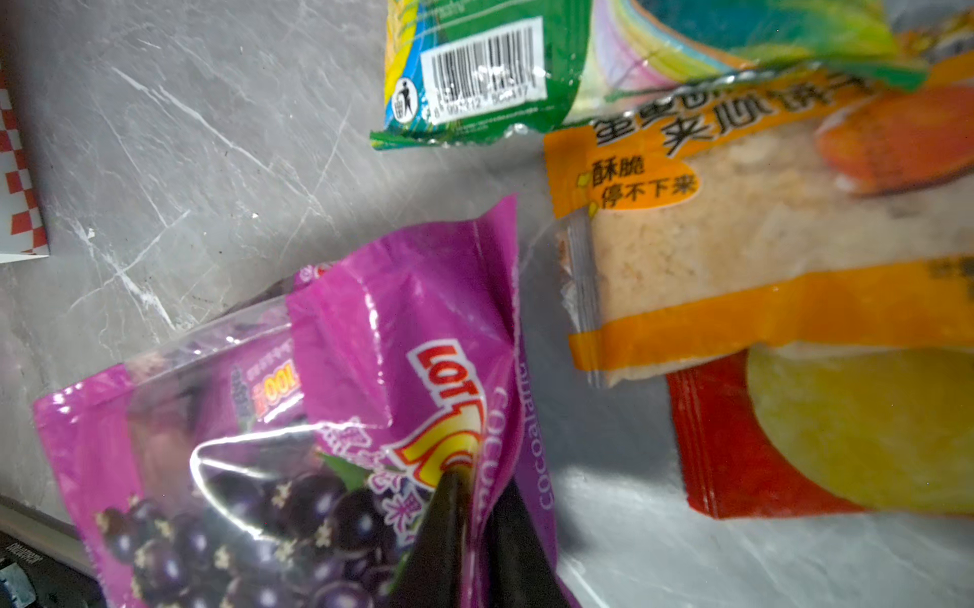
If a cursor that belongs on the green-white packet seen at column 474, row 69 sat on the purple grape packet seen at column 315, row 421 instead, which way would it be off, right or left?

left

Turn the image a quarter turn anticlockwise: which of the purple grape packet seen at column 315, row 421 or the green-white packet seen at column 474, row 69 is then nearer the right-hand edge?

the purple grape packet

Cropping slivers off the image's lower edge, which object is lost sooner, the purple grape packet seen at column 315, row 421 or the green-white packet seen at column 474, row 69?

the purple grape packet

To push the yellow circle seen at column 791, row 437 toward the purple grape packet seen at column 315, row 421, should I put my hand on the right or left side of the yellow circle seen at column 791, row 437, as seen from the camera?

right

